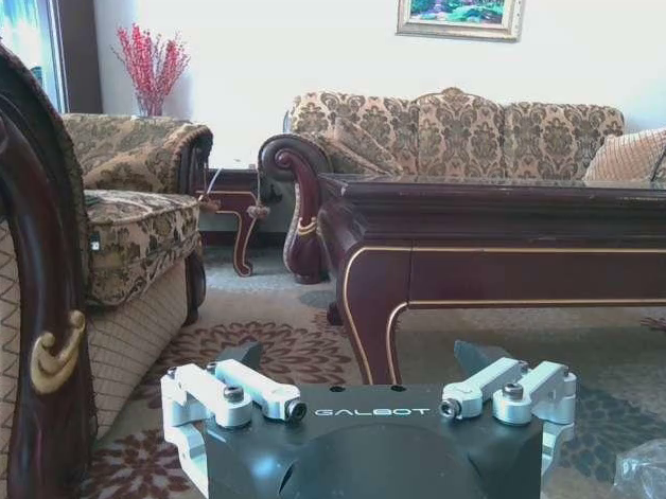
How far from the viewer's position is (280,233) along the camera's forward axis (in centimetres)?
271.5

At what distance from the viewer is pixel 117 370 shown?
803 mm

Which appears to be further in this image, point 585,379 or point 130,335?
point 585,379

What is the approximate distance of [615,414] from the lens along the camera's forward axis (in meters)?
0.94

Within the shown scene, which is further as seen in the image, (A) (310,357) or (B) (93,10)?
(B) (93,10)

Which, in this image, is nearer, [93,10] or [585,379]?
[585,379]

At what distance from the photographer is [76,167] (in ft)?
1.97

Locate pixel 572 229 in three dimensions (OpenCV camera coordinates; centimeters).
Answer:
(40.2, -3.4, 69.4)

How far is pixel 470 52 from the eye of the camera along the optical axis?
2.69 metres

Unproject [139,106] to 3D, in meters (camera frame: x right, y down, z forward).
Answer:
(-1.124, -0.833, 2.430)

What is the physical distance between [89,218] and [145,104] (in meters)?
2.02

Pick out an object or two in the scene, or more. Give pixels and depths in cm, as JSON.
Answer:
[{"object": "curved table leg", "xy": [362, 312], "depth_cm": 69.8}]

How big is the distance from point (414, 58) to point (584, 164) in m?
1.24

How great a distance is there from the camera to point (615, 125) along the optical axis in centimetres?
253.0

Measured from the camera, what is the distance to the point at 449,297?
2.316 feet

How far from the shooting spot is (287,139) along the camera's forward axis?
71.92 inches

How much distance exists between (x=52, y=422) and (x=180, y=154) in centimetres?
81.7

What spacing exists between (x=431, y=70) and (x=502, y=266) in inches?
92.46
